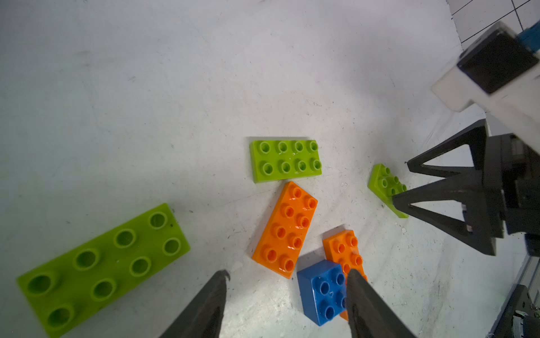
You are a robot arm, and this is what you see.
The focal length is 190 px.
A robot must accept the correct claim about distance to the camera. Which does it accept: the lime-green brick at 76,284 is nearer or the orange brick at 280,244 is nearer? the lime-green brick is nearer
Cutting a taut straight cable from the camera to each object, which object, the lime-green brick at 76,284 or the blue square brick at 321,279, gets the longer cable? the blue square brick
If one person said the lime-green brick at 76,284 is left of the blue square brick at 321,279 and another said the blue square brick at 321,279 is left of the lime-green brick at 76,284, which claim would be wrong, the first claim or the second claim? the second claim
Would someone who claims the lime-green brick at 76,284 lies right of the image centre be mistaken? yes
